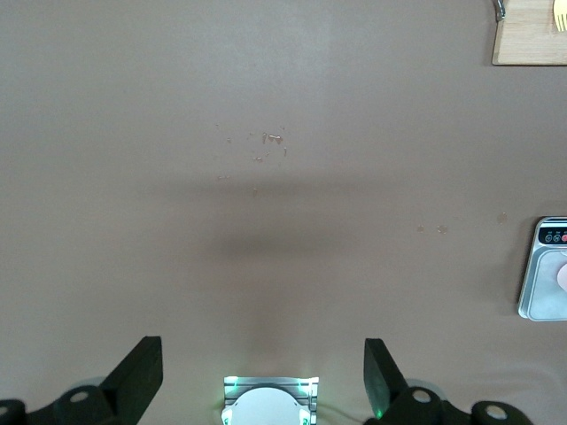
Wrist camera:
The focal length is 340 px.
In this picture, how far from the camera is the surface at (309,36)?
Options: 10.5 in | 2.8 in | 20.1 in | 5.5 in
20.1 in
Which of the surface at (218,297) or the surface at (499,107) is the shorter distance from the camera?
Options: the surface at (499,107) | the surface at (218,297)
the surface at (499,107)
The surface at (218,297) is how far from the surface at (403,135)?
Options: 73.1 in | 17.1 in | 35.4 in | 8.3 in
17.1 in
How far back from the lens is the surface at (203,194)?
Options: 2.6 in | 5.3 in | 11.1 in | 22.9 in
22.9 in
